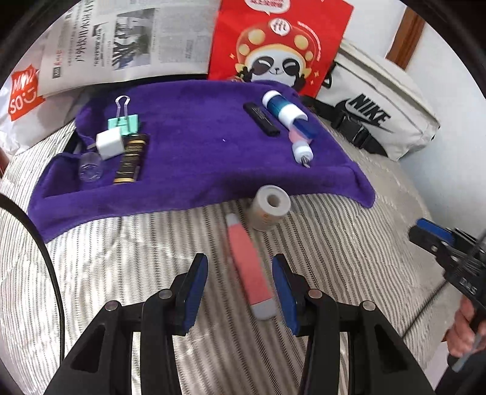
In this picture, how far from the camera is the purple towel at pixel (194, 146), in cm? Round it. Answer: 20
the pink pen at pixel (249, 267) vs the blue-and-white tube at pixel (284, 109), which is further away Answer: blue-and-white tube
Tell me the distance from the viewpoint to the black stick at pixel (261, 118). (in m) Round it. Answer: 0.24
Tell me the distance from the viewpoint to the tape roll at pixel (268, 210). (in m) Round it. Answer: 0.14
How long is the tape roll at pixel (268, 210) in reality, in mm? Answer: 41
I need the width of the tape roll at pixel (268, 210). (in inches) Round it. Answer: 1
